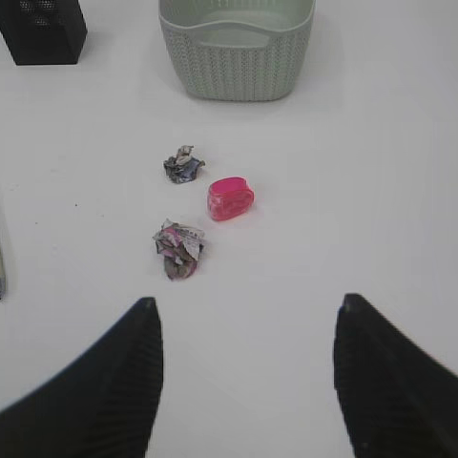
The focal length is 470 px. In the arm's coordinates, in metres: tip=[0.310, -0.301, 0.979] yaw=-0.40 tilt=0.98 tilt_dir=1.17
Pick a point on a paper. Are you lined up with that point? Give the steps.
Paper: pixel (178, 250)
Where the gripper would land, going straight down: (242, 426)
Offset right in the picture ≈ -0.048 m
Offset up in the picture ≈ 0.125 m
Picture right, in the arm's axes = (cos(yaw), sin(yaw)) = (cos(-0.40), sin(-0.40)) = (0.921, -0.389)
Picture up, in the arm's axes = (-sin(yaw), cos(yaw)) = (0.389, 0.921)
Move = offset right × picture right + offset up × picture up = -0.048 × (0.921, -0.389) + 0.125 × (0.389, 0.921) = (0.004, 0.134) m
Target = tip + move = (0.310, -0.301) + (0.004, 0.134) = (0.314, -0.167) m
Distance to move = √(0.004² + 0.134²) = 0.134 m
Lined up (within 0.02 m)? 0.134 ≥ 0.02, so no
